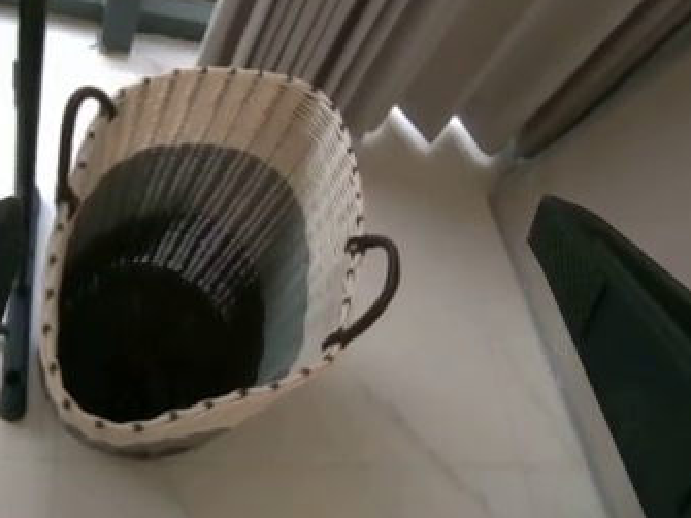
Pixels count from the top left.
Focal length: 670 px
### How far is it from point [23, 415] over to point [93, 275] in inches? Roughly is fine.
10 inches.

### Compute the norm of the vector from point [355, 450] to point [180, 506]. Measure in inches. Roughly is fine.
14 inches.

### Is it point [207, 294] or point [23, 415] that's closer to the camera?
Point [23, 415].

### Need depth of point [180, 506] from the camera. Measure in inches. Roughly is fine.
45 inches.

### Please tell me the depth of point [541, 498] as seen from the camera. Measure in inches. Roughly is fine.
58 inches.

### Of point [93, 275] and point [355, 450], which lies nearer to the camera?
Point [93, 275].

